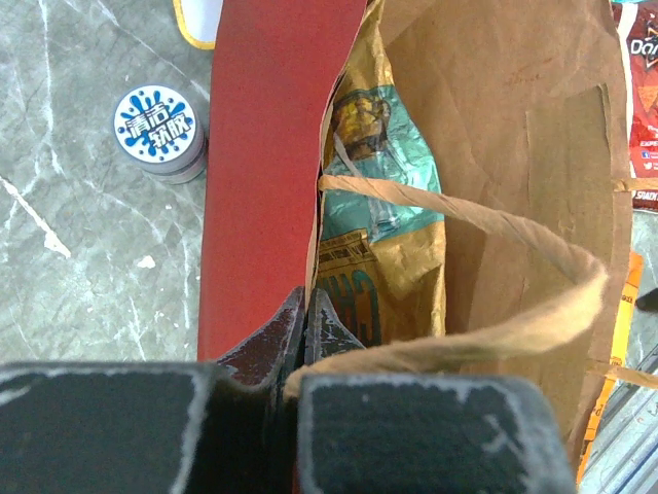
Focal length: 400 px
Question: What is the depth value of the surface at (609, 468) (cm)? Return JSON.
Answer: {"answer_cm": 44.0}

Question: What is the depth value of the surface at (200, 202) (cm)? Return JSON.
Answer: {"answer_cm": 37.0}

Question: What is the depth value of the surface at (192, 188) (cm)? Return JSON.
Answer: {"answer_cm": 36.9}

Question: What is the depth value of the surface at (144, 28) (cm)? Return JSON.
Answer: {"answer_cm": 36.5}

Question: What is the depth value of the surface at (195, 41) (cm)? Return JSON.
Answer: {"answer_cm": 34.3}

